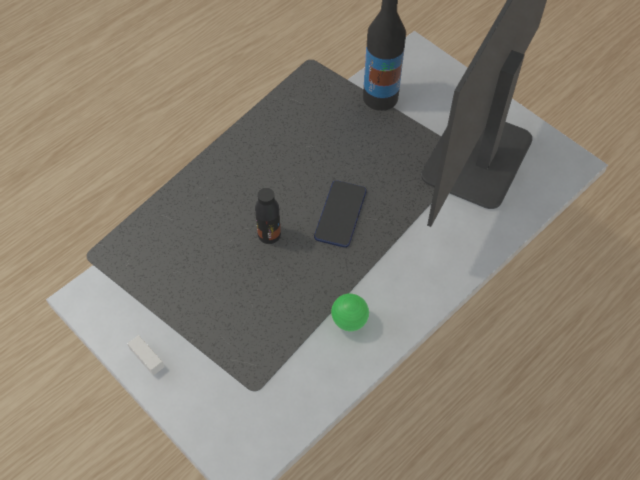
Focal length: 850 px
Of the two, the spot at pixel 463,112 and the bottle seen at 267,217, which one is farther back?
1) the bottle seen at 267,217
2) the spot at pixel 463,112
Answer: 1
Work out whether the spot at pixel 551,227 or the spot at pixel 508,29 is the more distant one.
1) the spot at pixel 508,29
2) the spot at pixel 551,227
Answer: 2
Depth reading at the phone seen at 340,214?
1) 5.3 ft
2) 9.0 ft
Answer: 1
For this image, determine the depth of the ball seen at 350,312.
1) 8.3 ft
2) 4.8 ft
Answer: 2
